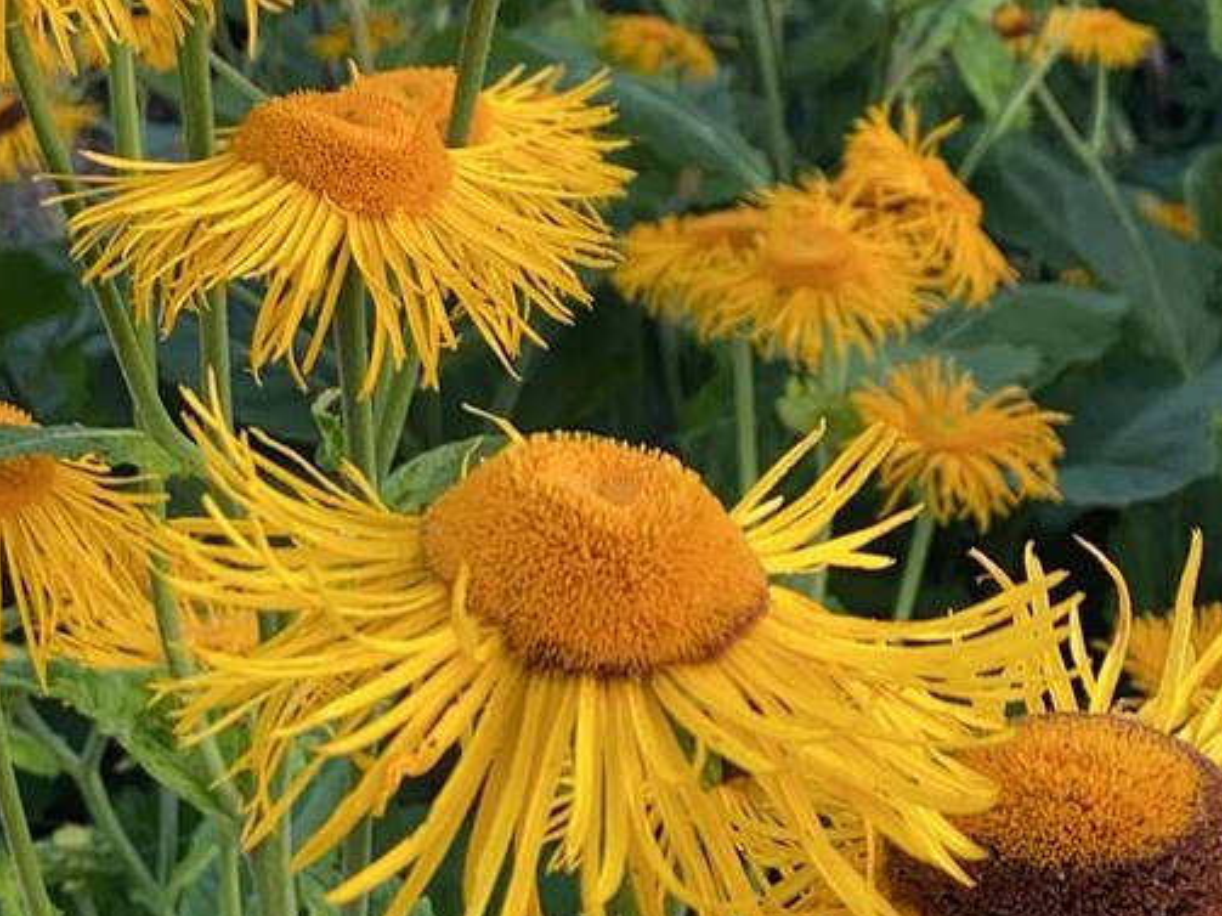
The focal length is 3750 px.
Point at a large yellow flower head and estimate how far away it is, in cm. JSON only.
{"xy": [574, 679], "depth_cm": 41.2}
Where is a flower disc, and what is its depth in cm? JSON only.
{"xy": [1096, 846], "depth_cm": 40.7}
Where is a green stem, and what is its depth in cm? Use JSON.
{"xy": [20, 839], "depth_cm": 54.9}
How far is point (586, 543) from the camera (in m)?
0.415
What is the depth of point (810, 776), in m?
0.402
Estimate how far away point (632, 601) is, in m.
0.412
